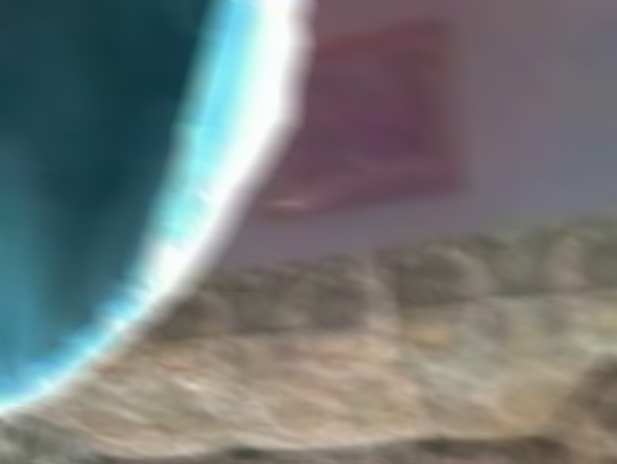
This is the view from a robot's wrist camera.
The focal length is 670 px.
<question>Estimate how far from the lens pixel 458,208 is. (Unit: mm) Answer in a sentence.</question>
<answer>I'd say 941mm.</answer>
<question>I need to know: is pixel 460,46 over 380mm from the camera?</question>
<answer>Yes</answer>
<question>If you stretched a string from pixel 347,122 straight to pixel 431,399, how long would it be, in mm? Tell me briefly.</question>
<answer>About 881mm, straight-line.</answer>
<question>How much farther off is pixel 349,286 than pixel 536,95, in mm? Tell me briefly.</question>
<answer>Looks like 635mm.</answer>
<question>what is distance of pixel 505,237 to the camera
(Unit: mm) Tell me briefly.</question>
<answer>1297mm.</answer>
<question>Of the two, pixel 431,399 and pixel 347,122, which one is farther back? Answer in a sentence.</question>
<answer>Pixel 431,399 is further.</answer>
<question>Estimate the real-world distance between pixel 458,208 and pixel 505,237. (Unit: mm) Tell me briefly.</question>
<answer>roughly 397mm</answer>
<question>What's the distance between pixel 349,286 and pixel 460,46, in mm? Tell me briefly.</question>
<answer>Close to 728mm.</answer>
